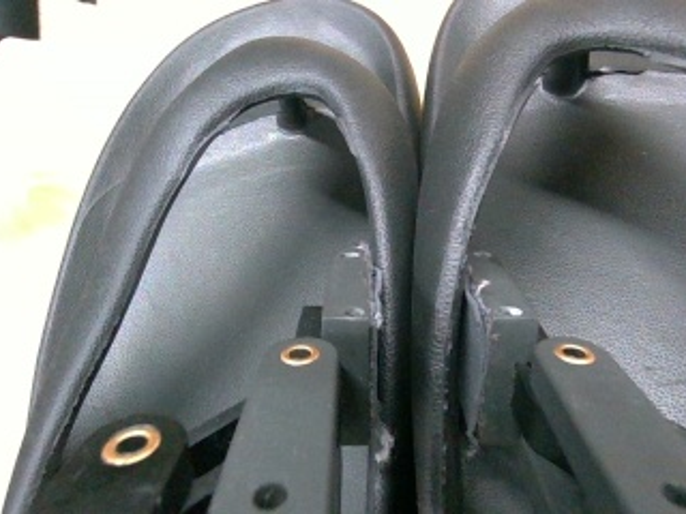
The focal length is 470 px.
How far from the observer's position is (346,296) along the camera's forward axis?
9.3cm

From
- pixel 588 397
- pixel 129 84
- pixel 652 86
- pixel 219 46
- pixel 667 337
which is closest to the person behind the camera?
pixel 588 397

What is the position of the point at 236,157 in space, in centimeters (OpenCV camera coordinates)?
(-4.6, -4.3, 20.6)

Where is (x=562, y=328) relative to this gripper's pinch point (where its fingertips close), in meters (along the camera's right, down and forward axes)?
(0.056, 0.017, 0.037)

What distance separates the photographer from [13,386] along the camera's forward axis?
224 millimetres

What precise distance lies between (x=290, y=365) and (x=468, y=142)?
0.218 ft

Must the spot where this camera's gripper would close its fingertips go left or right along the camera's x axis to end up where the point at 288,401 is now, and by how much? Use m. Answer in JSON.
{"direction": "left", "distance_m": 0.024}

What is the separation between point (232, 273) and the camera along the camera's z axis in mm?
194

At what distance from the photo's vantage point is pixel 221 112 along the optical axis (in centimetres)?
16.7

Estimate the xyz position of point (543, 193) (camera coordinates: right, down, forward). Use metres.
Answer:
(0.075, -0.024, 0.169)

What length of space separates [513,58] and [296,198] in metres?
0.105

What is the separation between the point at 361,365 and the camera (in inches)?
3.40

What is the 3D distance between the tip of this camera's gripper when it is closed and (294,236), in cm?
8.8

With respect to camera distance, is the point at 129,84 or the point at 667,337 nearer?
the point at 667,337

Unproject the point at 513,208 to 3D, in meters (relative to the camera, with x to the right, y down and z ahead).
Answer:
(0.064, -0.018, 0.170)

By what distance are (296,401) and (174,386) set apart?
0.432ft

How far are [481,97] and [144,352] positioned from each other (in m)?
0.157

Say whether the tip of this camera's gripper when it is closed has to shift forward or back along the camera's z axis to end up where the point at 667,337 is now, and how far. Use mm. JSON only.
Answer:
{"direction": "forward", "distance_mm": 28}

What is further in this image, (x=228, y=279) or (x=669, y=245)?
(x=228, y=279)

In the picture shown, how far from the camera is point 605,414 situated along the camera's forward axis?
63 mm

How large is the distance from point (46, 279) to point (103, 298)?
9.8cm

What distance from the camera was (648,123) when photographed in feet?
0.544

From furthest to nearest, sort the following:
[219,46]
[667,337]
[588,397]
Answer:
[219,46] > [667,337] > [588,397]

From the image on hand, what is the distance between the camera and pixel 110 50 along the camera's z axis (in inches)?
12.15

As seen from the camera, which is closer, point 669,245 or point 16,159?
point 669,245

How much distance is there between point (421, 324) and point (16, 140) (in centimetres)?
32.3

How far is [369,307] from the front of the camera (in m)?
0.089
